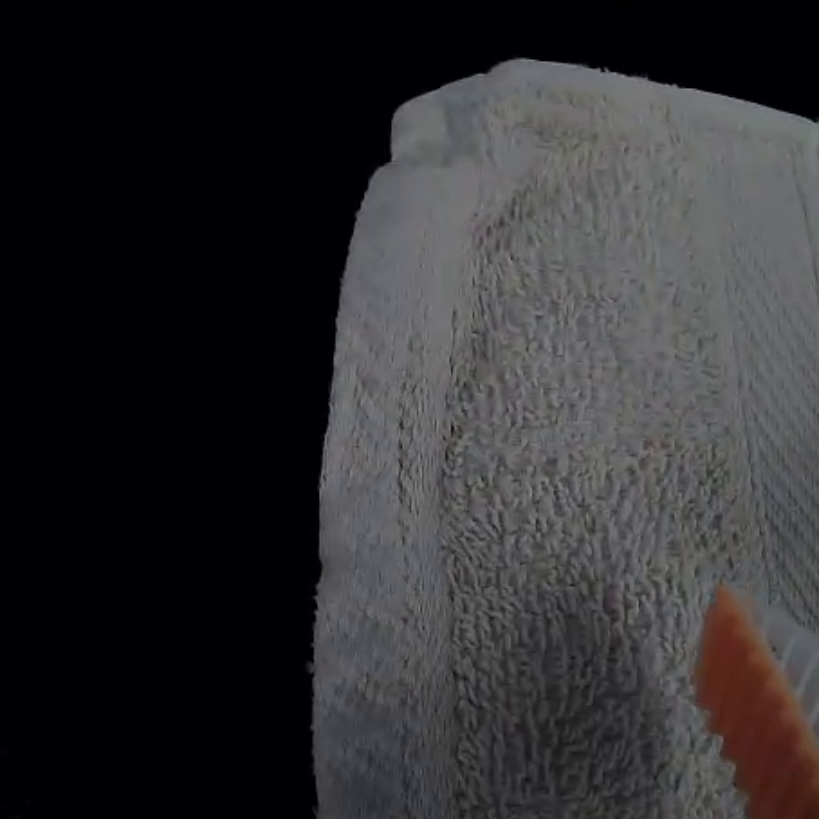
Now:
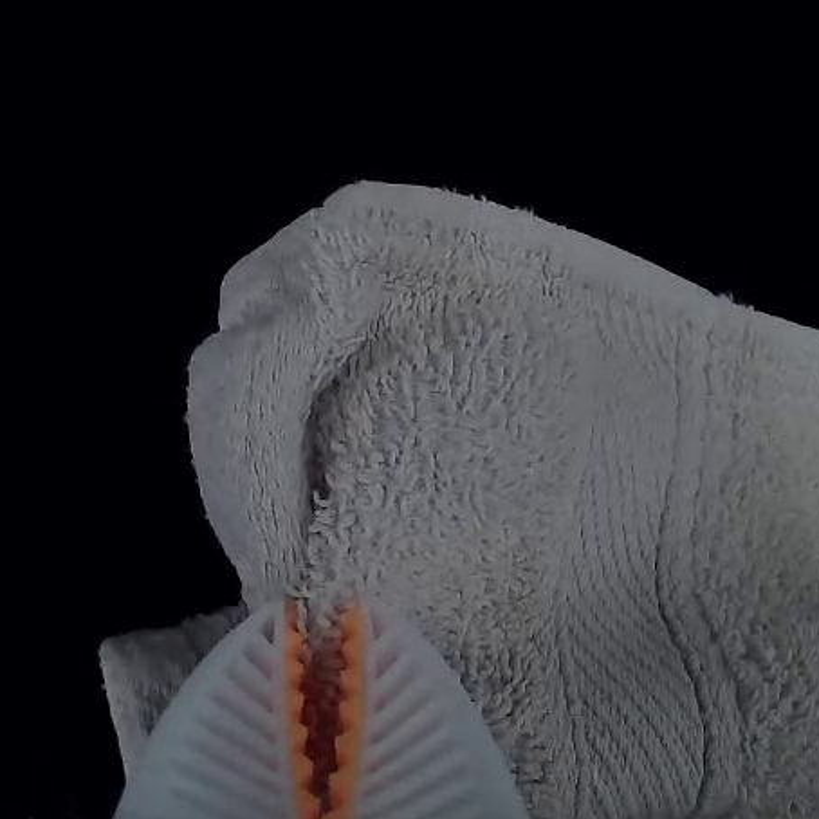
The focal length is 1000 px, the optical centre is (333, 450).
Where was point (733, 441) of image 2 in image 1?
out of view
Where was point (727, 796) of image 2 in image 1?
out of view
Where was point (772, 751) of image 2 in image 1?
out of view
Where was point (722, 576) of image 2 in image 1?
out of view
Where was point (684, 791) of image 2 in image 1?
out of view
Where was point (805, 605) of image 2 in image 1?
out of view
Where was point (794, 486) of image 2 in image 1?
out of view
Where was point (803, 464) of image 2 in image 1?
out of view
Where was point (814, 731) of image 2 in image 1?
out of view
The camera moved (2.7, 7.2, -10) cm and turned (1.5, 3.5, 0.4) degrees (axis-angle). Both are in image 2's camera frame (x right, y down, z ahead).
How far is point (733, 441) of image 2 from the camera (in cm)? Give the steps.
Match in image 1: out of view, so can't triangulate
Depth ~ 16.1 cm
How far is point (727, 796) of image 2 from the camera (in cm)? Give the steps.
Match in image 1: out of view, so can't triangulate
Depth ~ 15.2 cm
